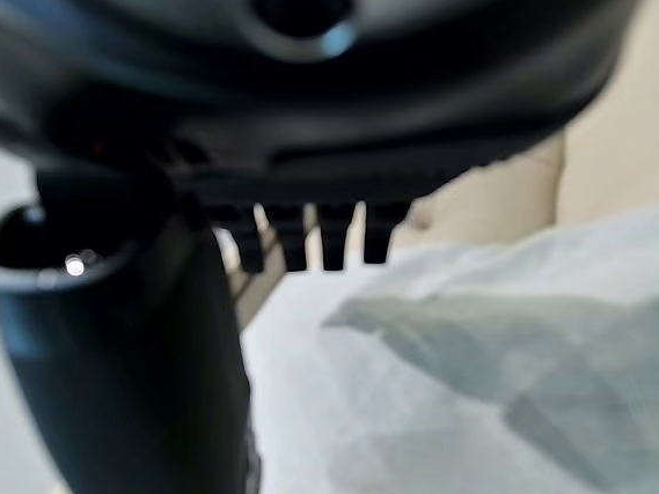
Question: Out of the point at (641,19) and the point at (227,268), which is closer in?
Answer: the point at (227,268)

Question: Now determine: the point at (401,184) or the point at (264,429), which is farther from the camera?
Answer: the point at (264,429)

Question: depth of the point at (385,355)
Answer: 14.3 cm

Question: How far off is the point at (189,458) from whoever took this picture?
Answer: 6.2 cm

